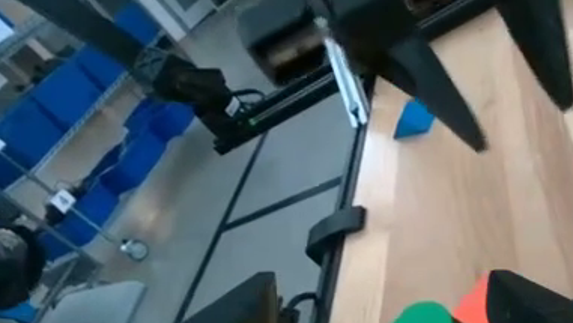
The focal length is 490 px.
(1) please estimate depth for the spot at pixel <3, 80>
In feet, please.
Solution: 9.9 feet.
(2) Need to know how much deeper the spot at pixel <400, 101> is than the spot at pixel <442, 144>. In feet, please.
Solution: 0.3 feet.
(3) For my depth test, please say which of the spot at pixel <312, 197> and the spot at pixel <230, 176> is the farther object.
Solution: The spot at pixel <230, 176>.
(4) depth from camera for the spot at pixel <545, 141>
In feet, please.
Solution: 1.1 feet.
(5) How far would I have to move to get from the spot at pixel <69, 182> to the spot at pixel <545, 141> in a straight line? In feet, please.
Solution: 9.8 feet.
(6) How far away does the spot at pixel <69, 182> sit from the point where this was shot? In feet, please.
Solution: 9.7 feet.
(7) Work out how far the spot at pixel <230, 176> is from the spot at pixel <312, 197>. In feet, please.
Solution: 3.1 feet.
